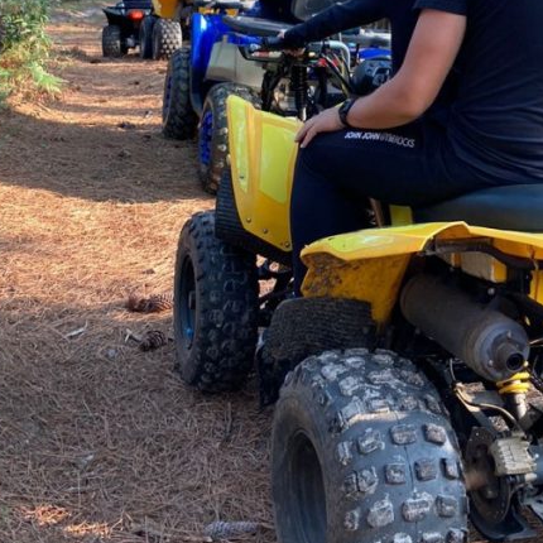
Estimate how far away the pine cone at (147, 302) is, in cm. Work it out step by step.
Edges: (123, 304), (171, 303)
Physical span ≈ 21.5 cm
Span in the image = √((171 − 123)² + (304 − 303)²) = 48 px
Focal length ≈ 970 px
Distance from the camera = focal length × physical span ÷ span in the image = 970 × 21.5 ÷ 48 = 434.5 cm
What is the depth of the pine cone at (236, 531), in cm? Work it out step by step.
Edges: (204, 529), (260, 529)
Physical span ≈ 15.5 cm
Span in the image = 260 − 204 = 56 px
Distance from the camera = focal length × physical span ÷ span in the image = 970 × 15.5 ÷ 56 = 268.5 cm
